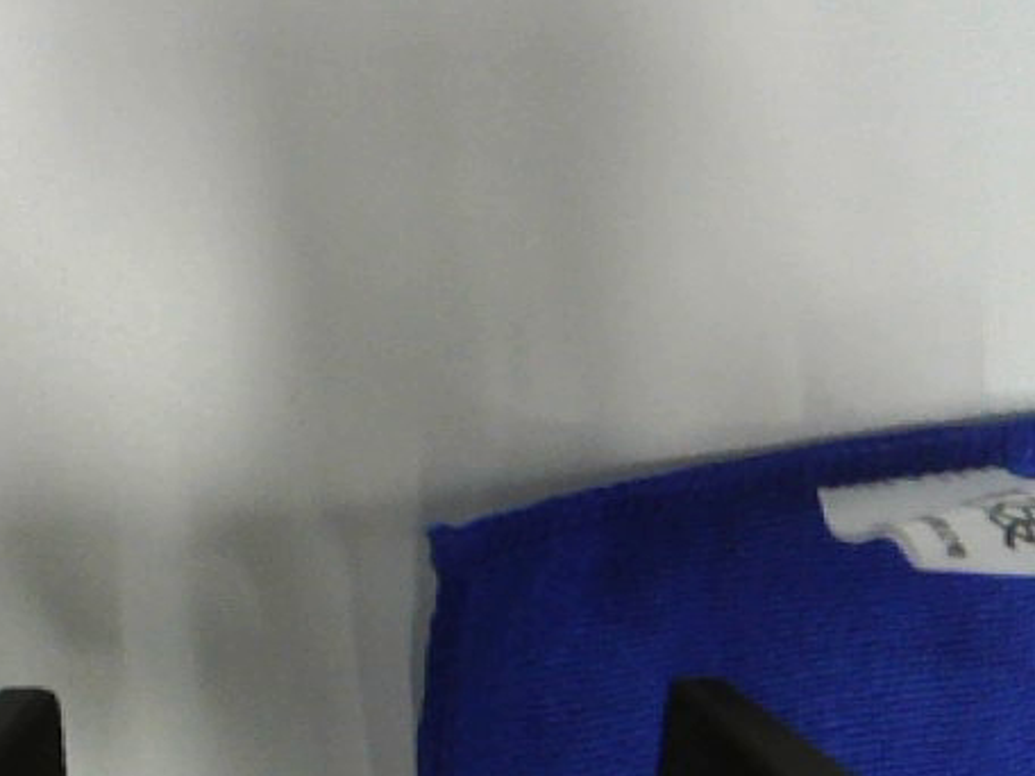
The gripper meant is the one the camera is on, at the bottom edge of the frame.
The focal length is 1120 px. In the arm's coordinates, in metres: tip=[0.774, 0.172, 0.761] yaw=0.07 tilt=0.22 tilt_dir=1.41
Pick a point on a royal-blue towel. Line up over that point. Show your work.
Royal-blue towel: pixel (940, 681)
Going straight down, the gripper lands at: (341, 664)
Gap right in the picture ≈ 0.084 m
Gap up in the picture ≈ -0.001 m
Picture right, in the arm's axes = (cos(yaw), sin(yaw)) = (cos(0.07), sin(0.07)) = (0.998, 0.070)
Picture up, in the arm's axes = (-sin(yaw), cos(yaw)) = (-0.070, 0.998)
Move = gap right * picture right + gap up * picture up = 0.084 * (0.998, 0.070) + (-0.001) * (-0.070, 0.998) = (0.084, 0.005) m
New position = tip + move = (0.774, 0.172) + (0.084, 0.005) = (0.858, 0.177) m
Distance to move = sqrt(0.084^2 + 0.005^2) = 0.084 m
Lined up before the move (within 0.02 m)? 0.084 >= 0.02, so no
